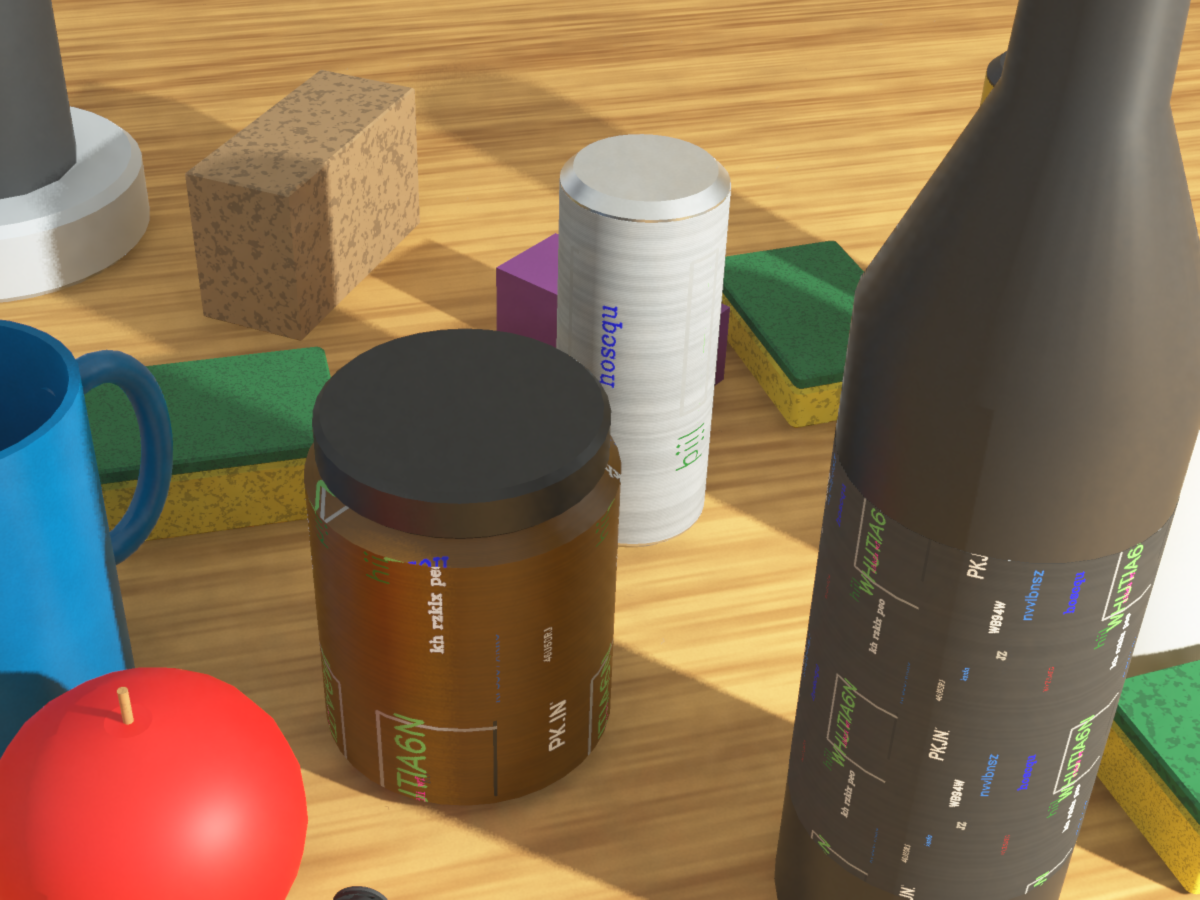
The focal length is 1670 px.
Which is further off, the spot at pixel (105, 258) or the spot at pixel (234, 67)?
A) the spot at pixel (105, 258)
B) the spot at pixel (234, 67)
Answer: B
Which is further off, the jar seen at (464, 562) or the spot at pixel (871, 343)?
A) the jar seen at (464, 562)
B) the spot at pixel (871, 343)
Answer: A
Which is further off, the box seen at (304, 203) or the can seen at (647, 313)?
A) the box
B) the can
Answer: A
Which is further off, the spot at pixel (974, 850) or the spot at pixel (1153, 434)?
A) the spot at pixel (974, 850)
B) the spot at pixel (1153, 434)
Answer: A
Which is further off, the mug seen at (65, 519) or the spot at pixel (565, 153)?
A) the mug seen at (65, 519)
B) the spot at pixel (565, 153)
Answer: B
Work out how far the spot at pixel (314, 833) is from the camera's viewpoint.
A) 30 cm
B) 47 cm
C) 19 cm
D) 74 cm
Answer: B
How far is the can seen at (647, 313) to the box seen at (304, 203)?
A) 10 cm
B) 19 cm
Answer: B
